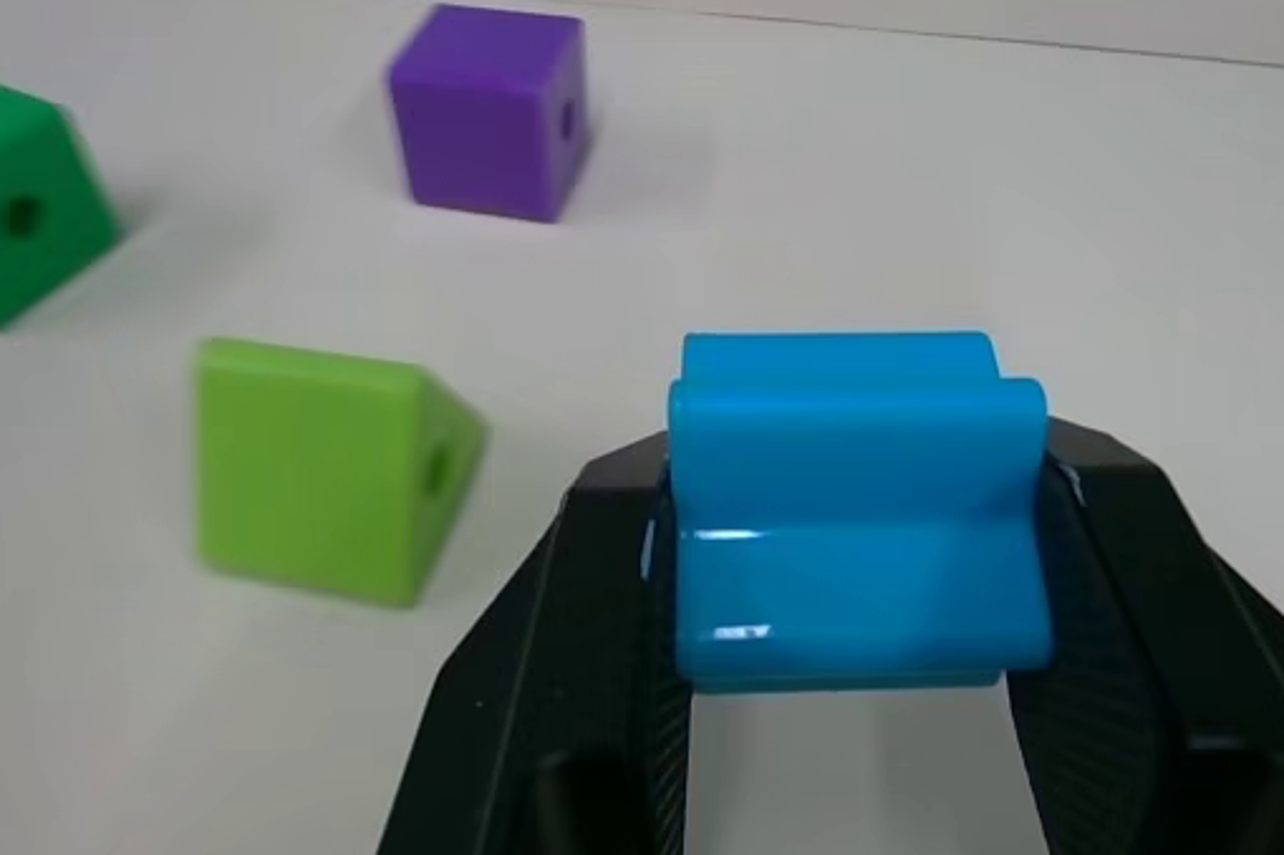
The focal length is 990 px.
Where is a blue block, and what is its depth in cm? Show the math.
Pixel: (861, 498)
Endpoints: (856, 333), (864, 686)
Span in pixels = sqrt((864 - 856)**2 + (686 - 333)**2) = 353 px
Physical span ~ 2.9 cm
Depth = focal length * physical span / span in pixels = 990 * 2.9 / 353 = 8.1 cm
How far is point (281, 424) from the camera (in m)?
0.120
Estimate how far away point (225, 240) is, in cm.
18.2
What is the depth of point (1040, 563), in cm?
8.0
